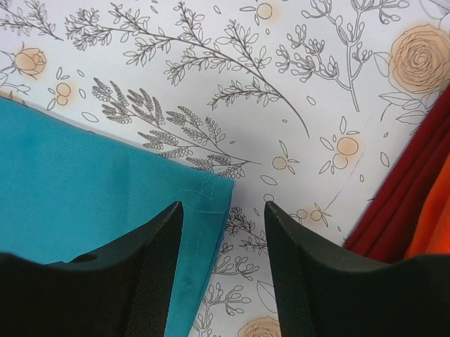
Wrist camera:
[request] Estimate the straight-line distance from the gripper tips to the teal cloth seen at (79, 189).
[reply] 9.2cm
